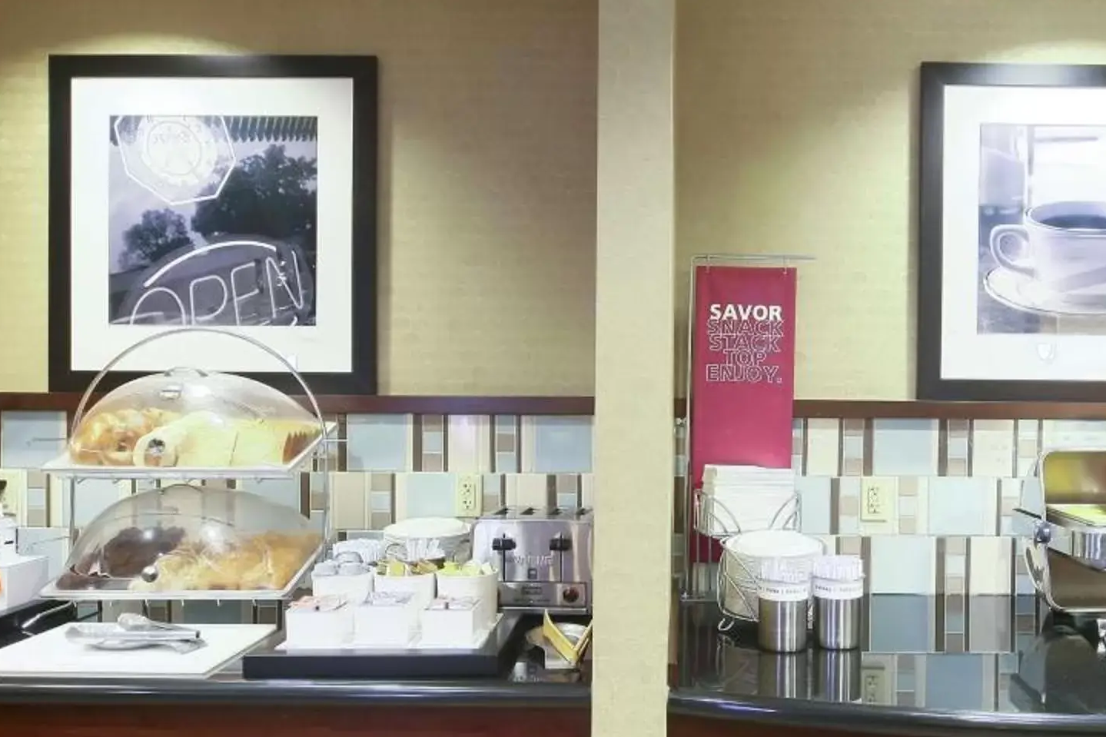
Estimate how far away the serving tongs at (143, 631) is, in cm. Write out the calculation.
Endpoints: (67, 632), (201, 633)
Physical size ≈ 28.8 cm
Size in pixels = √((201 − 67)² + (633 − 632)²) = 134 px
Focal length ≈ 1040 px
Depth = focal length × physical size / size in pixels = 1040 × 28.8 / 134 = 223.5 cm
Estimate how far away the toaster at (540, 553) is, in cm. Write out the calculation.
Endpoints: (473, 556), (592, 556)
Physical size ≈ 29.3 cm
Size in pixels = 592 − 473 = 119 px
Depth = focal length × physical size / size in pixels = 1040 × 29.3 / 119 = 256.1 cm
